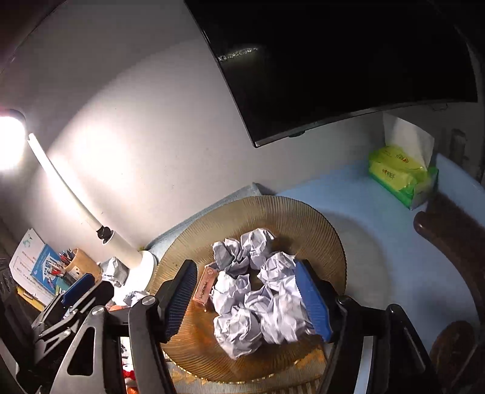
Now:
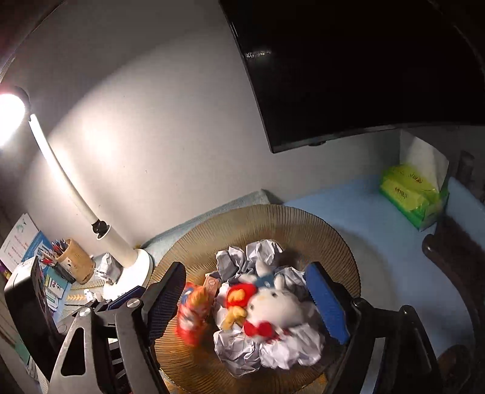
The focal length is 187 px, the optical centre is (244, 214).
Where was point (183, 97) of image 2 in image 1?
[170, 104]
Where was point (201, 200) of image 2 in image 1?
[197, 199]
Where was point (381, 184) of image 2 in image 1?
[369, 167]
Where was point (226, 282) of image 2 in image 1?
[223, 270]
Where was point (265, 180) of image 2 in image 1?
[255, 174]
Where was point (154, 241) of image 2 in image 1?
[157, 242]
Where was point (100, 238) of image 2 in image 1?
[105, 243]
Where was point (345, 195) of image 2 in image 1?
[334, 181]
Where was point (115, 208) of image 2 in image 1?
[118, 214]
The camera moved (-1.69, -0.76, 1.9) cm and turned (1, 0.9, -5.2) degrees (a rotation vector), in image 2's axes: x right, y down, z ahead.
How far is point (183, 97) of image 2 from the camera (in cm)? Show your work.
Match in image 1: (170, 104)
Lens distortion: too large to triangulate
Depth ≈ 25.3 cm
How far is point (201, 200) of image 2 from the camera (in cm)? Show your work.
Match in image 1: (197, 199)
Lens distortion: small
Corrected for the turn = (197, 199) rotated by (-1, -0.9, 5.2) degrees = (195, 198)
Disparity in x = 195 - 201 = -6 px, too small to triangulate
Depth ≈ 38.0 cm
